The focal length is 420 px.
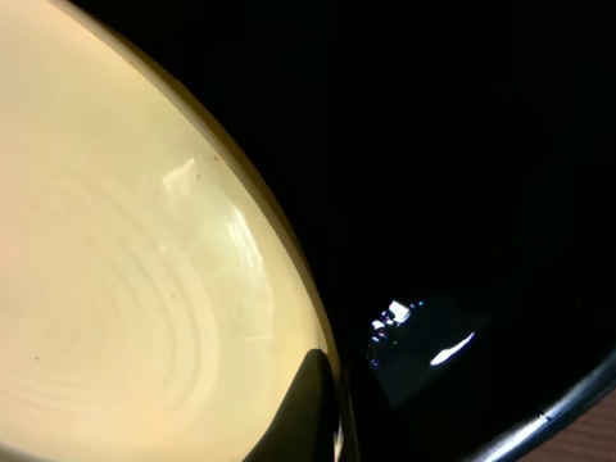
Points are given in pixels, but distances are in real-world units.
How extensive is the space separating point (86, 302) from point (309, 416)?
7.8cm

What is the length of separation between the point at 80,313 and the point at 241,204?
2.44 inches

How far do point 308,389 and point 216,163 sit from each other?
4.8 cm

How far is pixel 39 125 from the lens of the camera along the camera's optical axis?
0.302 feet

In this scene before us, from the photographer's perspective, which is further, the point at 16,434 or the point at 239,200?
the point at 16,434

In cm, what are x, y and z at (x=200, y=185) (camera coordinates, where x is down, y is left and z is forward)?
(-1.0, 2.3, 9.0)

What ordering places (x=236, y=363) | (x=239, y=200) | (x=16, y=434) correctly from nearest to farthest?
(x=239, y=200) → (x=236, y=363) → (x=16, y=434)

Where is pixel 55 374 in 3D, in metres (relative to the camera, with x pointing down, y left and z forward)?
(0.044, 0.078, 0.131)

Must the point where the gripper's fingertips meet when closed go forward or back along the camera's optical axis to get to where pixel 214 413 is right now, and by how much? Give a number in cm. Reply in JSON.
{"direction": "forward", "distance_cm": 2.8}

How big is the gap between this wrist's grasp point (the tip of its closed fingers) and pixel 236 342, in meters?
0.03

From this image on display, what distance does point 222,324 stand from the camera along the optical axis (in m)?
0.11

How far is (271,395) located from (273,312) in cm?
2.8

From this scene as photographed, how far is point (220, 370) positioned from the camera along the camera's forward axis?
11.4 cm

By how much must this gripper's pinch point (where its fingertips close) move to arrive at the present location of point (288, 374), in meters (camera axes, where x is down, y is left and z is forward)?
(0.003, 0.009, 0.014)

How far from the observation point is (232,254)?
0.316ft

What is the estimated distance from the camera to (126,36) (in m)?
0.08

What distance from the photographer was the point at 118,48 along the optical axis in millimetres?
81

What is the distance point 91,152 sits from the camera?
92mm

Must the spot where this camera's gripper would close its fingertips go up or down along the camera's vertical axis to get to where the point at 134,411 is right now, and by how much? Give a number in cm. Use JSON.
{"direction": "down", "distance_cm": 2.1}

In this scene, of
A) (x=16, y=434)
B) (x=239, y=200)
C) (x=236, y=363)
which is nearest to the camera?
(x=239, y=200)

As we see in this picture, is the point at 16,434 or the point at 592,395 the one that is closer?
the point at 592,395

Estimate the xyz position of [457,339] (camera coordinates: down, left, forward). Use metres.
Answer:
(0.026, -0.036, 0.098)

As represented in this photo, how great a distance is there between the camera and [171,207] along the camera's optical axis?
94mm

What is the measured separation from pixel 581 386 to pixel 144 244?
0.352ft

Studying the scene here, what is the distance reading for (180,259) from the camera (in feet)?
0.33

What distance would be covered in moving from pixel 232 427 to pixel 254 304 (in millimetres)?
46

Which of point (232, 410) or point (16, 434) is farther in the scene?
point (16, 434)
